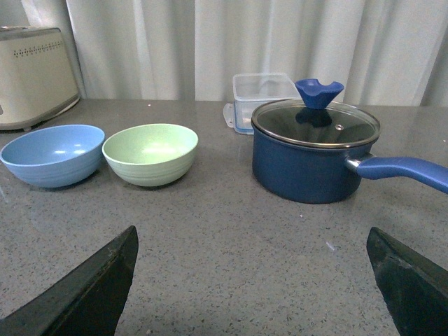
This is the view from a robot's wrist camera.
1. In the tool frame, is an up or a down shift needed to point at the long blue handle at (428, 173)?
To aim directly at the long blue handle at (428, 173), the end effector must shift, in its own frame, down.
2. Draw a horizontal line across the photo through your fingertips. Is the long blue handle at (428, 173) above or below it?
The long blue handle at (428, 173) appears above the fingertips in the photo.
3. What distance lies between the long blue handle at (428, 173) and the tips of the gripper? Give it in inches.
The long blue handle at (428, 173) is 9.4 inches away.
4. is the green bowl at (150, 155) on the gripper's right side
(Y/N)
N
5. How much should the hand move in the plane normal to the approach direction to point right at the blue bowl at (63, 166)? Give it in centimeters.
The in-plane displacement from the gripper axis to the blue bowl at (63, 166) amounts to 21.7 centimeters to the left and 10.4 centimeters down.
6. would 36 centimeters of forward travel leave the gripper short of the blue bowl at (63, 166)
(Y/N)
N
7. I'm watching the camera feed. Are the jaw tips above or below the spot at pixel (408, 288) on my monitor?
In the picture, the jaw tips are above the spot at pixel (408, 288).
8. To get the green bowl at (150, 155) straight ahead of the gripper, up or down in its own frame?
To aim directly at the green bowl at (150, 155), the end effector must shift, in its own frame, down.
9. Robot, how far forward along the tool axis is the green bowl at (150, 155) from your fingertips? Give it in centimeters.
33.1 centimeters in the pointing direction.
